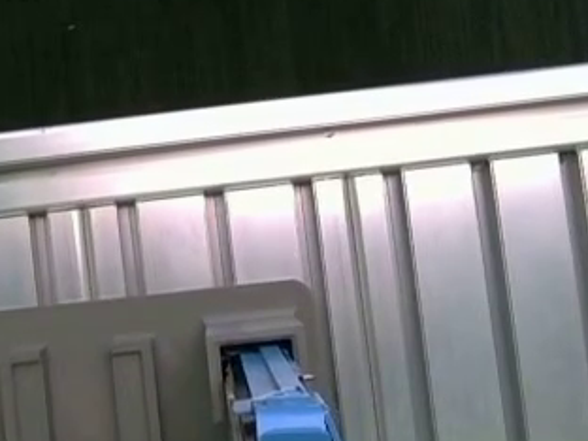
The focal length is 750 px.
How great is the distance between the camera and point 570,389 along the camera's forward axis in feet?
1.128

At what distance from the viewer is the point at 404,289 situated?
0.338m

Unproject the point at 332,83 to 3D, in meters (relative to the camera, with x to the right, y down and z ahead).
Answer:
(0.055, -0.201, 1.103)

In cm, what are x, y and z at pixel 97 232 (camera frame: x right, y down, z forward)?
(-8.7, 0.5, 32.2)

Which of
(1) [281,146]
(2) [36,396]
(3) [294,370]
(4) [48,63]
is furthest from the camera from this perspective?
(4) [48,63]

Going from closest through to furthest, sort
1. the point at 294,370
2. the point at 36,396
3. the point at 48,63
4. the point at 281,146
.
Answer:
1. the point at 294,370
2. the point at 36,396
3. the point at 281,146
4. the point at 48,63

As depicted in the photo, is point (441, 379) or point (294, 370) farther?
point (441, 379)

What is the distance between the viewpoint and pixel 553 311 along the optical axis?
343mm

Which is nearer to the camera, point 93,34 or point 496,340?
point 496,340

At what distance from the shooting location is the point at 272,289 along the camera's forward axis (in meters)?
0.324

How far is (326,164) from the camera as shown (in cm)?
33.4

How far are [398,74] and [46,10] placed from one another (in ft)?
1.740

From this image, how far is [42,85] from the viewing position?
106.2cm

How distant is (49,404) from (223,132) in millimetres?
138

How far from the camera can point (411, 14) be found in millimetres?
1115

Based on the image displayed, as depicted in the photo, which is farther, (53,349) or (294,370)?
(53,349)

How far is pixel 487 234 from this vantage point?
34.2 centimetres

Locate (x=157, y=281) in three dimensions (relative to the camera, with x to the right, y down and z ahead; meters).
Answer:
(-0.060, 0.027, 0.324)

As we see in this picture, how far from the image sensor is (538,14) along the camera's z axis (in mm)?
1134

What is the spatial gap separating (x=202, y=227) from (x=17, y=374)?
0.327 feet

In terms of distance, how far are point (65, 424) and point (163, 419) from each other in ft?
0.137

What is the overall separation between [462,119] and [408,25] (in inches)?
32.11

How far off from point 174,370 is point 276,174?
95 mm
